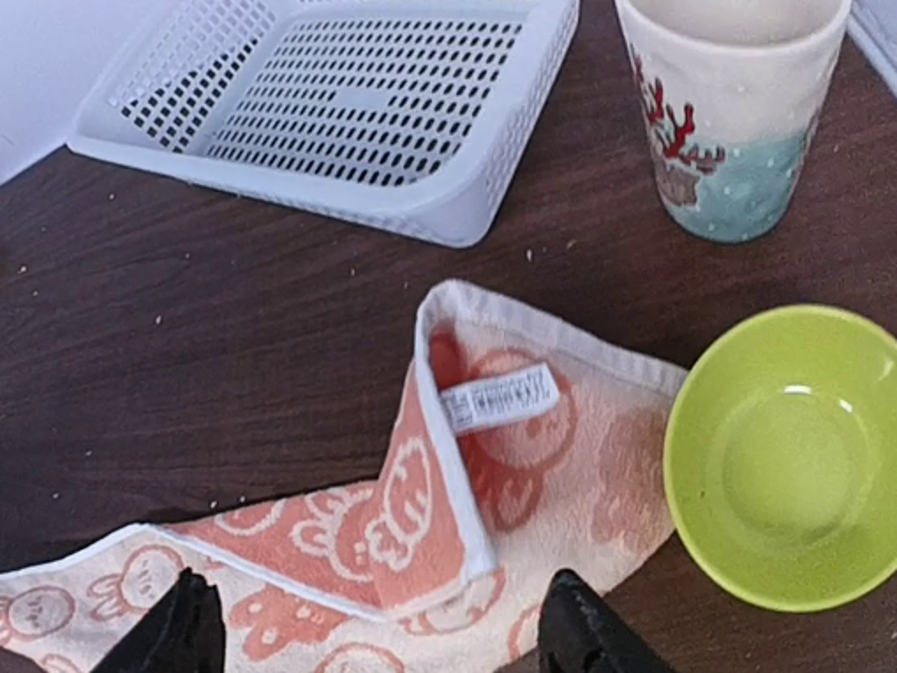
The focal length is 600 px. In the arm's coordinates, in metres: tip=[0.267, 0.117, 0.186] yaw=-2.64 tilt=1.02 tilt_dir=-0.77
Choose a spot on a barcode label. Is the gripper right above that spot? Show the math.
Barcode label: at (518, 395)
Where the gripper would land: (553, 595)
Gap right in the picture ≈ 0.005 m (as if seen from straight overhead; perspective puts the point's pixel left of the landing spot)
Gap up in the picture ≈ 0.075 m
Picture right, in the arm's axes = (cos(yaw), sin(yaw)) = (cos(-2.64), sin(-2.64)) = (-0.877, -0.481)
Picture up, in the arm's axes = (-sin(yaw), cos(yaw)) = (0.481, -0.877)
Move = gap right × picture right + gap up × picture up = 0.005 × (-0.877, -0.481) + 0.075 × (0.481, -0.877) = (0.032, -0.068) m
New position = tip + move = (0.267, 0.117) + (0.032, -0.068) = (0.299, 0.049) m
Distance to move = √(0.032² + (-0.068)²) = 0.075 m
Lined up (within 0.02 m)? 0.075 ≥ 0.02, so no
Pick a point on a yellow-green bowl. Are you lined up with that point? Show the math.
Yellow-green bowl: at (795, 421)
Where the gripper would land: (553, 595)
Gap right in the picture ≈ 0.117 m
Gap up in the picture ≈ 0.053 m
Picture right, in the arm's axes = (cos(yaw), sin(yaw)) = (cos(-2.64), sin(-2.64)) = (-0.877, -0.481)
Picture up, in the arm's axes = (-sin(yaw), cos(yaw)) = (0.481, -0.877)
Move = gap right × picture right + gap up × picture up = 0.117 × (-0.877, -0.481) + 0.053 × (0.481, -0.877) = (-0.077, -0.103) m
New position = tip + move = (0.267, 0.117) + (-0.077, -0.103) = (0.190, 0.014) m
Distance to move = √((-0.077)² + (-0.103)²) = 0.129 m
Lined up (within 0.02 m)? 0.129 ≥ 0.02, so no
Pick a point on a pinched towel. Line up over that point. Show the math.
Pinched towel: at (385, 592)
Where the gripper would land: (553, 595)
Gap right in the picture ≈ -0.067 m
Gap up in the picture ≈ 0.006 m
Picture right, in the arm's axes = (cos(yaw), sin(yaw)) = (cos(-2.64), sin(-2.64)) = (-0.877, -0.481)
Picture up, in the arm's axes = (-sin(yaw), cos(yaw)) = (0.481, -0.877)
Move = gap right × picture right + gap up × picture up = -0.067 × (-0.877, -0.481) + 0.006 × (0.481, -0.877) = (0.062, 0.027) m
New position = tip + move = (0.267, 0.117) + (0.062, 0.027) = (0.329, 0.144) m
Distance to move = √(0.062² + 0.027²) = 0.068 m
Lined up to begin with (within 0.02 m)? 0.068 ≥ 0.02, so no
